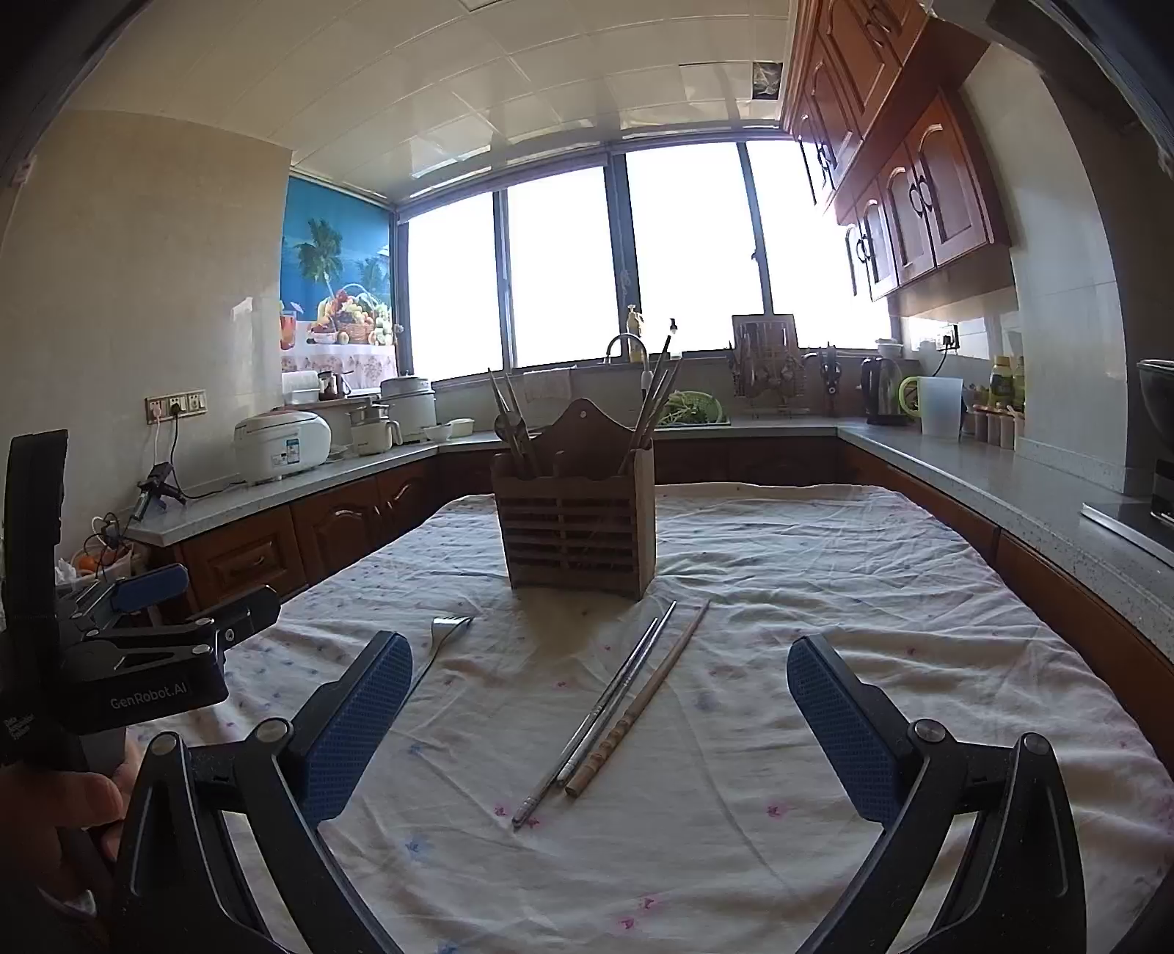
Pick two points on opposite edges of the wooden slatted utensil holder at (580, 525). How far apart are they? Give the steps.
Actual size ~ 19.0 cm
Opposite edges: (573, 401), (573, 588)
Size in the image = 588 - 401 = 187 px
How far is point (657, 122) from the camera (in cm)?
159.9
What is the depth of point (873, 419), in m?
1.249
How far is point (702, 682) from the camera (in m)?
0.278
